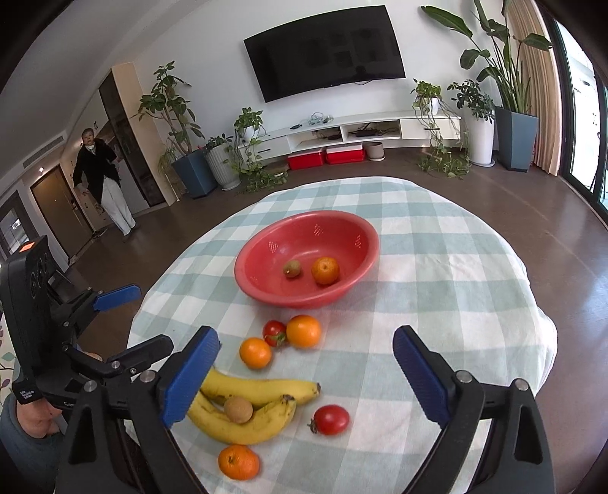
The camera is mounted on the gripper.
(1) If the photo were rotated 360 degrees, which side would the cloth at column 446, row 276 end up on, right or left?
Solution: Right
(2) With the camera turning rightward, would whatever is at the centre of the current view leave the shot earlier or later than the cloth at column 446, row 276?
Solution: Earlier
